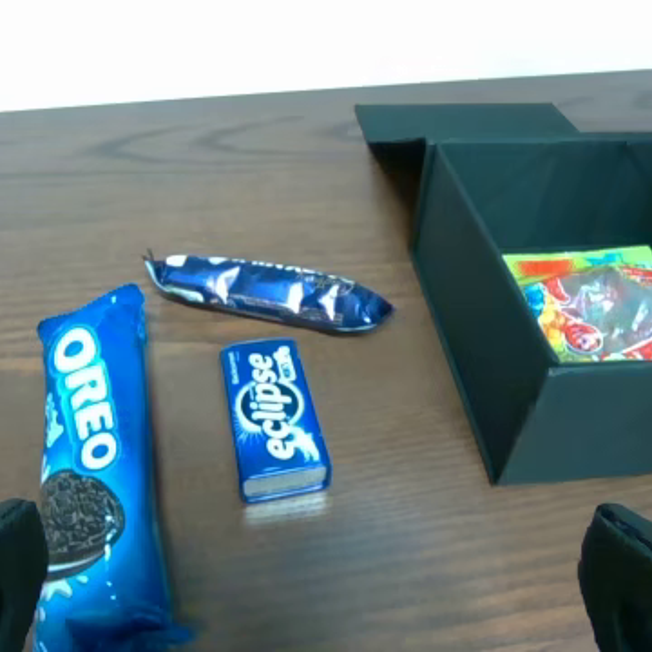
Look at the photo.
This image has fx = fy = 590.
(1) What left/right and up/down correction puts the glossy blue Oreo roll at pixel <105, 598> dead ahead of the jaws? Measure in cm. Roughly is fine. Return JSON. Positive means right and down.
Solution: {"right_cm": -6, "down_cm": 9}
